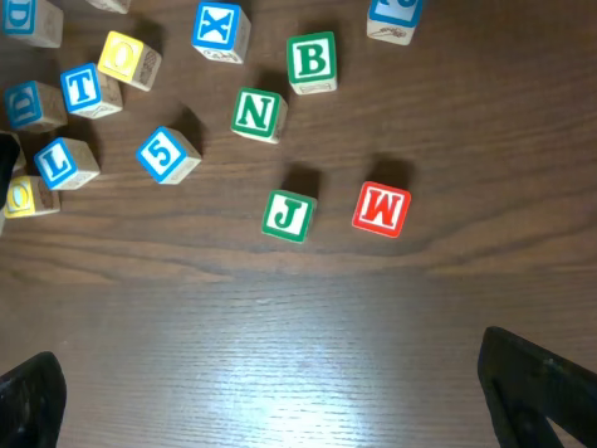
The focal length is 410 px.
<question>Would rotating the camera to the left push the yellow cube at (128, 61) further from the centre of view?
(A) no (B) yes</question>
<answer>(A)</answer>
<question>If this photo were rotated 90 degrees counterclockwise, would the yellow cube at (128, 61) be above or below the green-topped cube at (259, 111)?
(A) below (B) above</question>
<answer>(A)</answer>
